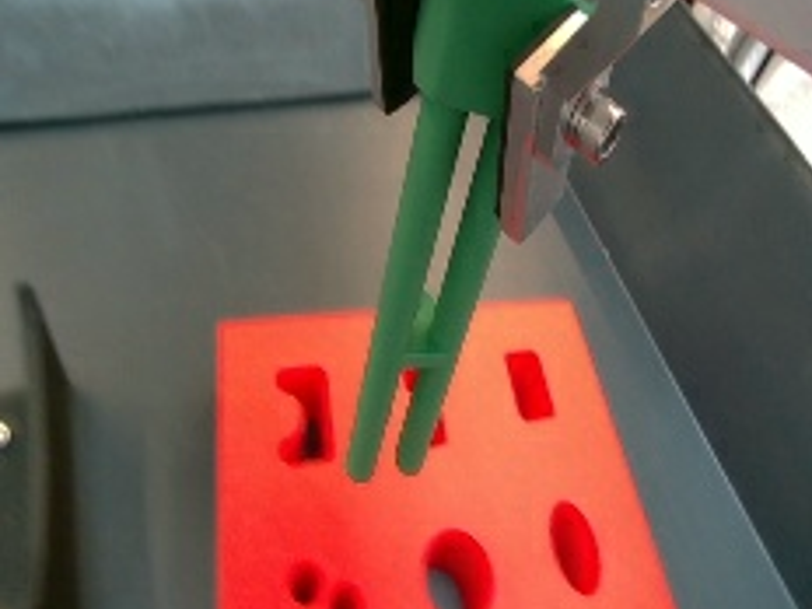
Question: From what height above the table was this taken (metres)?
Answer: 0.328

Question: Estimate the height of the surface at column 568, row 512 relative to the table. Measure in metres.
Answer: 0.043

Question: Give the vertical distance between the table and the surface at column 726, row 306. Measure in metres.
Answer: 0.059

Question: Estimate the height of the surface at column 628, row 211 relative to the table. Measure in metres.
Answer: 0.032

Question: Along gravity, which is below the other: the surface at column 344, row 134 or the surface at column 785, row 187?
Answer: surface at column 344, row 134

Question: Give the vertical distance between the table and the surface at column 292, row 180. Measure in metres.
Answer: 0.000

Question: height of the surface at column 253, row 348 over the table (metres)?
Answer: 0.050

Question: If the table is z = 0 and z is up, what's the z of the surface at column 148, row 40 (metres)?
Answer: 0.035

